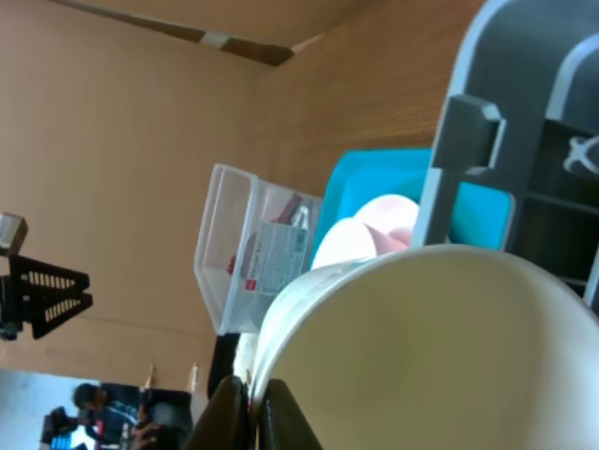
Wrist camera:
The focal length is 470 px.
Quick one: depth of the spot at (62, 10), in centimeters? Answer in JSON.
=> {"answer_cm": 94.8}
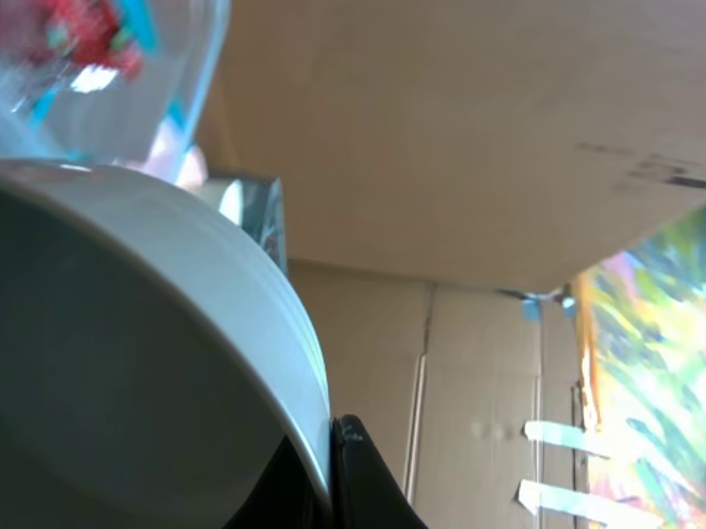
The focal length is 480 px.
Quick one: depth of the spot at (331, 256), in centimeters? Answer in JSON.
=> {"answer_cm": 118.3}
